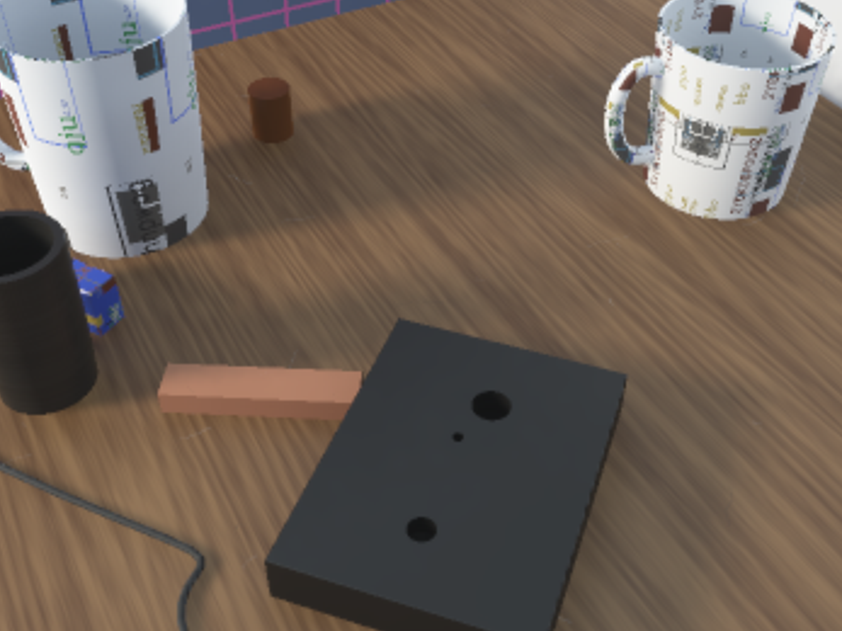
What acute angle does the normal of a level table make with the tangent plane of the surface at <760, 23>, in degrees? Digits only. 3
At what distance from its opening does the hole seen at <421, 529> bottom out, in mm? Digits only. 9
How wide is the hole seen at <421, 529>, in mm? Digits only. 12
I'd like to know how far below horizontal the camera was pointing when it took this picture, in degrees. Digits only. 43
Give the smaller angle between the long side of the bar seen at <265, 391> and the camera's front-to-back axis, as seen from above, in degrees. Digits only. 86
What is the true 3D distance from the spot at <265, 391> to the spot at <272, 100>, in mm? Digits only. 218
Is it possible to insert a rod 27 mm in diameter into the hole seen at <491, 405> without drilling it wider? no
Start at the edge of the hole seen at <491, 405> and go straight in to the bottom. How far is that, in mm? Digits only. 12
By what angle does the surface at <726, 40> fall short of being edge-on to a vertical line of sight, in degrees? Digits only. 3
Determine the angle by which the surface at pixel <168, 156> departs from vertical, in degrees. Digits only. 3
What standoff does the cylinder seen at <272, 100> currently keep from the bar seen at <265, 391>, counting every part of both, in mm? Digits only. 199
